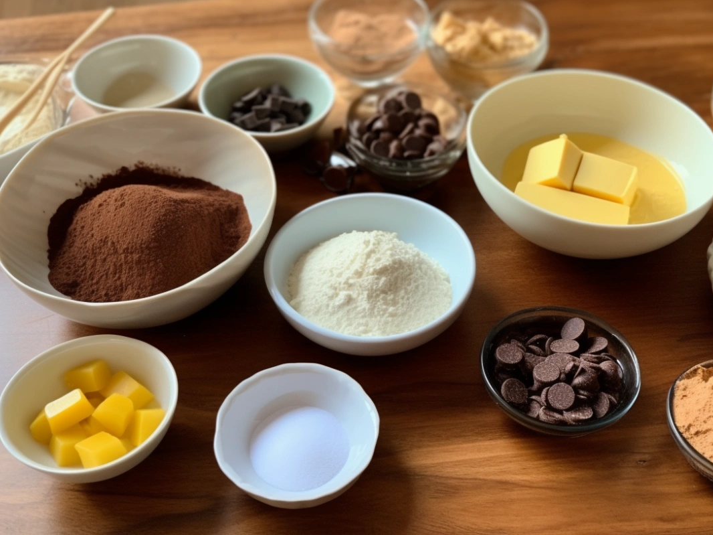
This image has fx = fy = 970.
The estimated depth of the cocoa powder mound seen at 142,235 from the camera is 66 cm.
Of the two, the dark glass bowl of chocolate chip seen at 559,370 and the white ceramic bowl seen at 600,117, the farther is the white ceramic bowl.
Comparing how far the point at 176,165 and the point at 566,378 are from the camera, the nearer is the point at 566,378.
